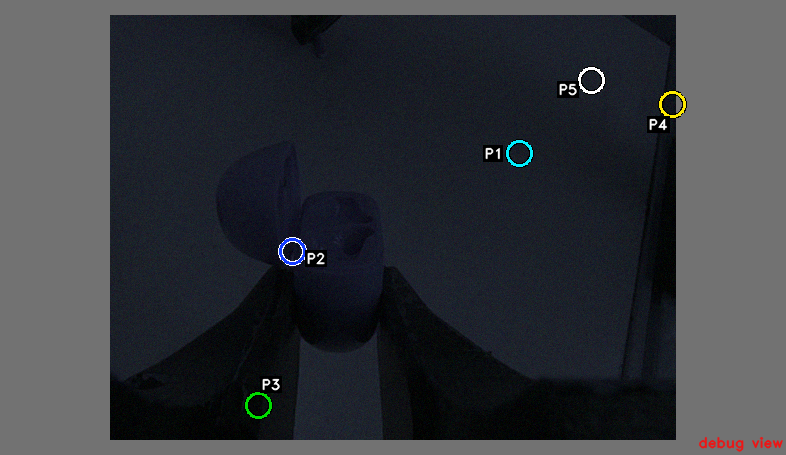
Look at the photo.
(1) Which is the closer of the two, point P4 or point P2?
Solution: Point P2 is closer to the camera.
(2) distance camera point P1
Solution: The depth is 411 millimeters.
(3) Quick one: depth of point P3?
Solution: It's 75 millimeters away.
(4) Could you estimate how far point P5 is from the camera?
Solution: It's 518 millimeters away.
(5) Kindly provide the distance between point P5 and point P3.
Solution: Best guess: 513 millimeters.
